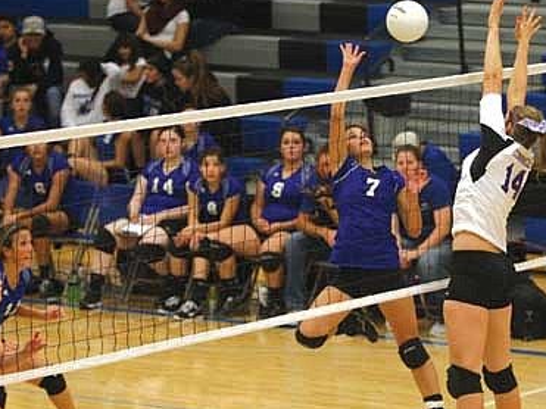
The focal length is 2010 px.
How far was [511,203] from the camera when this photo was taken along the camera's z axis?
32.6 feet

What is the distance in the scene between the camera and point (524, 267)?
1117 centimetres

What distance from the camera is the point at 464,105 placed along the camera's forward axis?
1816cm

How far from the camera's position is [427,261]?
1548 cm

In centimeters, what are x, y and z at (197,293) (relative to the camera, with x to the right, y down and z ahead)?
(-60, 72, 1619)

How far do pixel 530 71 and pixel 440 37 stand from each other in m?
9.44

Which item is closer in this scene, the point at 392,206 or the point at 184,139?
the point at 392,206

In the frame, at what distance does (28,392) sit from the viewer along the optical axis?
1389cm

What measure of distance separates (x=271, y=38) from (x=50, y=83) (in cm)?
227

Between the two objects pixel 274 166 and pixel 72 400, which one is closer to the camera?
pixel 72 400

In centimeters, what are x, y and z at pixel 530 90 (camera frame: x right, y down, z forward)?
(236, -105, 1848)

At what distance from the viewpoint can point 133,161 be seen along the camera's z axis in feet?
59.8

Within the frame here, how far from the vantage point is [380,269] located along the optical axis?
1120 cm

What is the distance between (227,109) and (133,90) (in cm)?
955

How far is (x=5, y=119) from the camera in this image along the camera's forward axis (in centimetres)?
1873

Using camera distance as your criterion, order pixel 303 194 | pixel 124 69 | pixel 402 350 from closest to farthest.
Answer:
pixel 402 350 < pixel 303 194 < pixel 124 69

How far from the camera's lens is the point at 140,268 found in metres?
16.7

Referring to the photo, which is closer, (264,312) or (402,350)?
(402,350)

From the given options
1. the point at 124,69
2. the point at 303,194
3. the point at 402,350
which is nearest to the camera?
the point at 402,350

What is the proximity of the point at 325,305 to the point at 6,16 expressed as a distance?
36.3 feet

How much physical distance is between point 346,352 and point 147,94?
4.84 meters

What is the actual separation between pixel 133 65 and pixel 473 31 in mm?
3327

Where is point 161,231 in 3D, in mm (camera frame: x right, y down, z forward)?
(-907, 221, 16343)
